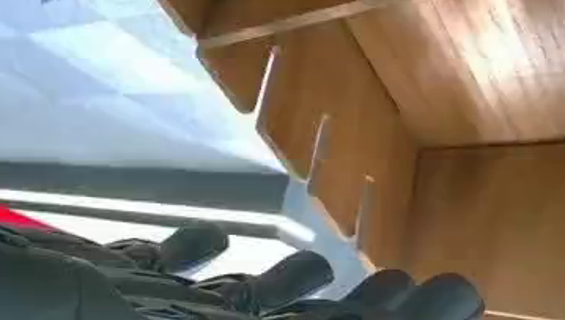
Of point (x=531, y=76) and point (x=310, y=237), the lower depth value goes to point (x=531, y=76).
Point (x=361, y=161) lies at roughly 20.8 centimeters from the camera.
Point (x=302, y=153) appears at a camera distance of 18.8 centimeters.
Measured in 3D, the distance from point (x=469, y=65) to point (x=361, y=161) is 4.3 centimeters.
